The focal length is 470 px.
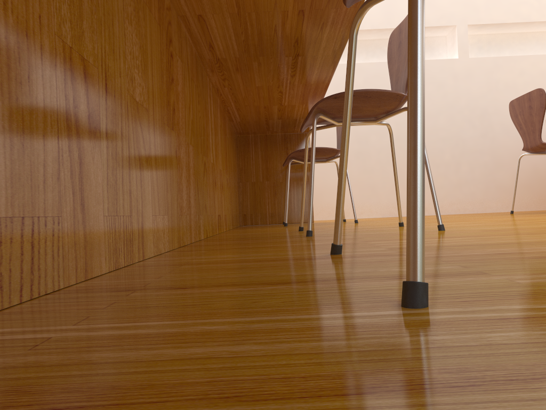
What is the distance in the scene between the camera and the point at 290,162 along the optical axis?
8.08 feet

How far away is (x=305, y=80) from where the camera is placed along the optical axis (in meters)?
1.76

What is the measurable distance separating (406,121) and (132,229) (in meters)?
3.28

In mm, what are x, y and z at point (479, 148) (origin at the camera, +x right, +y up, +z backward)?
(1596, 440, -3663)

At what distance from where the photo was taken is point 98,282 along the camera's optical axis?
509 mm

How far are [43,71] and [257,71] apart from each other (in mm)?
1229

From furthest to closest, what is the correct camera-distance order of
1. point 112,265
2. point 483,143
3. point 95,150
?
point 483,143, point 112,265, point 95,150

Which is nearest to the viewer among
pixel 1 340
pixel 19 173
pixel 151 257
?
pixel 1 340

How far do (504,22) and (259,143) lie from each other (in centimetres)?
228

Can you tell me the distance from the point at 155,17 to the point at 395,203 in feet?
9.83

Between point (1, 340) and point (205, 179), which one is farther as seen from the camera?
point (205, 179)

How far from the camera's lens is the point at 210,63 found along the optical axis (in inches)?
60.0

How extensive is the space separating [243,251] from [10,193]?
514 millimetres

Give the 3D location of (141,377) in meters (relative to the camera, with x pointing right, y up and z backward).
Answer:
(-0.05, -0.07, -0.20)

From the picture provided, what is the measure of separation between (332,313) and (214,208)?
4.58ft

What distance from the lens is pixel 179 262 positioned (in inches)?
27.3

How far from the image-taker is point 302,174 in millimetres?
2896

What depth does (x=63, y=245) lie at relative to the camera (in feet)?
1.57

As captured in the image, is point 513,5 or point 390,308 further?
point 513,5

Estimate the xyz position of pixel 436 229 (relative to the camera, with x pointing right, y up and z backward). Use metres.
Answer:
(0.46, -0.07, -1.34)

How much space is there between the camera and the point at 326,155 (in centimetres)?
248

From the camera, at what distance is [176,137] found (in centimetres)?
107

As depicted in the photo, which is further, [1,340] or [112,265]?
[112,265]
